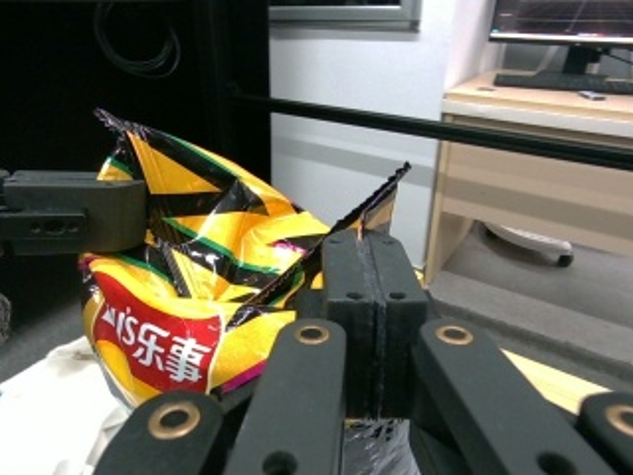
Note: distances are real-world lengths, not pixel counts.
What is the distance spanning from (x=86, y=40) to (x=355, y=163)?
3.118 ft

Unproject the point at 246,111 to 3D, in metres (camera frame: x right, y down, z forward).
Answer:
(-0.244, -0.437, 1.496)

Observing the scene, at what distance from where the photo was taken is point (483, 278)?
171.2 cm

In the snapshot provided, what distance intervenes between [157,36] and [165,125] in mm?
285

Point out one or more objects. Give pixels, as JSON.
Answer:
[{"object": "crisp bag", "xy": [200, 287]}]

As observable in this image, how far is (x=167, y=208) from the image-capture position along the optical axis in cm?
16.1

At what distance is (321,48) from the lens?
4.907 ft

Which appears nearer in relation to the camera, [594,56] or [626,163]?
[626,163]

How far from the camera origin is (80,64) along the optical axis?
125.2 cm

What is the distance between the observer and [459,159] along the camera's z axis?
4.721 feet

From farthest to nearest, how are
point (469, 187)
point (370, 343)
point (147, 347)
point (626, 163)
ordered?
point (469, 187)
point (626, 163)
point (147, 347)
point (370, 343)

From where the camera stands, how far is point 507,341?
1.40 m

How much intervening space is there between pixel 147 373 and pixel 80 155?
4.571 ft

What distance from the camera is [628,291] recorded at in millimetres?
1625

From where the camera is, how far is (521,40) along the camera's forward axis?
153.5 cm

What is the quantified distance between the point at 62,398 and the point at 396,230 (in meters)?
1.39

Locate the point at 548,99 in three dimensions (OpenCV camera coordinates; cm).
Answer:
(68.5, -40.5, 125.1)

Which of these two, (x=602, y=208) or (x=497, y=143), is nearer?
(x=497, y=143)
